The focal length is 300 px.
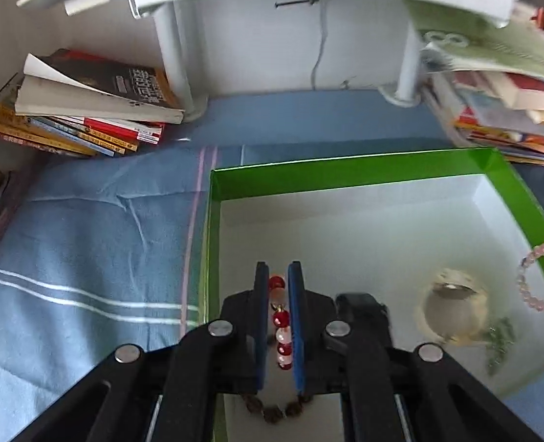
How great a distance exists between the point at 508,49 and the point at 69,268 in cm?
49.6

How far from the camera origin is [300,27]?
0.39m

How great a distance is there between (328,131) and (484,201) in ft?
0.71

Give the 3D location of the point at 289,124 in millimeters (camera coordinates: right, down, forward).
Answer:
(24, -130, 390)

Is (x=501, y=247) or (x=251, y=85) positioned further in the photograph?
(x=251, y=85)

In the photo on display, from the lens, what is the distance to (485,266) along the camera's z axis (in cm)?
23.5

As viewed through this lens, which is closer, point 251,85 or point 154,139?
point 154,139

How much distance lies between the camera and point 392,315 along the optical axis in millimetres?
221

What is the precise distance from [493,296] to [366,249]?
13.4cm

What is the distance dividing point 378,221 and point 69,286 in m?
0.31

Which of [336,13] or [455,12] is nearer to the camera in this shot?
[455,12]

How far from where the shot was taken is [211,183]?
0.22 metres

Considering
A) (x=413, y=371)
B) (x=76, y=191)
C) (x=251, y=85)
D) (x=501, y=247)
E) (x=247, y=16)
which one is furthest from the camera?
(x=251, y=85)

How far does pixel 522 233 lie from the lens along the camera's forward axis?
0.21 m

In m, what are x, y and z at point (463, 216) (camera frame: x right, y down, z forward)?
(0.203, 0.000, 0.274)

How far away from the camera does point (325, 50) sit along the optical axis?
1.385ft

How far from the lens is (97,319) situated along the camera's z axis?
0.737 ft

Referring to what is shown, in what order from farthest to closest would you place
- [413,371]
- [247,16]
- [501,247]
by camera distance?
[247,16], [501,247], [413,371]

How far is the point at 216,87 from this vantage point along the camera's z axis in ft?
1.52

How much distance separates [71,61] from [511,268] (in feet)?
1.98

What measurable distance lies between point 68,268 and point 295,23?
445 mm

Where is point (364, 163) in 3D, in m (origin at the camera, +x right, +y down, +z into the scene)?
(0.076, -0.046, 0.235)

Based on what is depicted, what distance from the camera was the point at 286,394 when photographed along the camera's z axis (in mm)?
188
